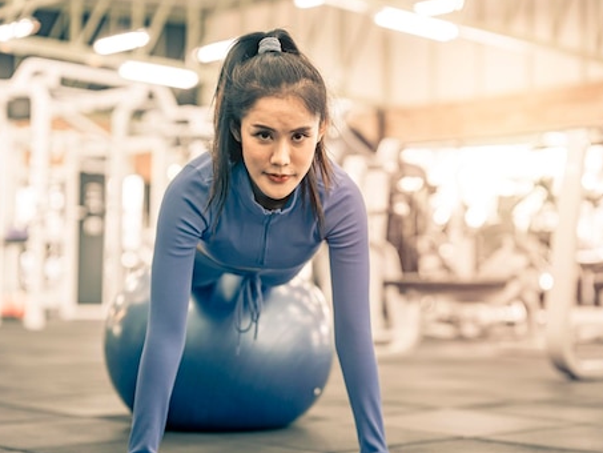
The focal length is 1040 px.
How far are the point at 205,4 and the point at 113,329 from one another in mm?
14136

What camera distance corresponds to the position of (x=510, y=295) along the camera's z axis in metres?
6.80

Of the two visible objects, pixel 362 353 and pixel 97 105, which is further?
pixel 97 105

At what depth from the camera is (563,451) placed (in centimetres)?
278

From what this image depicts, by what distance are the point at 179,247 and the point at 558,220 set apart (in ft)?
9.87

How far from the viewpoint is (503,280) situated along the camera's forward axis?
20.7 feet

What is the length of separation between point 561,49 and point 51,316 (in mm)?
6434

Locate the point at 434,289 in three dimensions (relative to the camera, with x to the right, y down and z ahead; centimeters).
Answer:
(81, 39, 629)

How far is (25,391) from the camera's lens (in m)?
4.21

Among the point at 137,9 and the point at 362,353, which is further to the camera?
the point at 137,9

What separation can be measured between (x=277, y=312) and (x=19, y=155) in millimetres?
8208

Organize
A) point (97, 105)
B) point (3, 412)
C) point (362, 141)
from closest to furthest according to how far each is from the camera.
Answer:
point (3, 412) < point (362, 141) < point (97, 105)

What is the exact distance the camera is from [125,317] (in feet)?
9.75

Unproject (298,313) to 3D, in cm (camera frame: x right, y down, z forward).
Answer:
(-1, 25, 302)

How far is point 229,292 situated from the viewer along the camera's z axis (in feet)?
9.35

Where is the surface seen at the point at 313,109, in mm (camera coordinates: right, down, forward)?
(24, -233, 2071)

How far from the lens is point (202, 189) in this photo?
2199 millimetres

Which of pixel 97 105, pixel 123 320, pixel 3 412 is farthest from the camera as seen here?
pixel 97 105

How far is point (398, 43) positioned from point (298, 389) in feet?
39.9

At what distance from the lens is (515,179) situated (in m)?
8.61

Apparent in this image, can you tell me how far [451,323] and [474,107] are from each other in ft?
20.6

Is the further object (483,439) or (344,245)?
(483,439)

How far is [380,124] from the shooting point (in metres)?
15.0
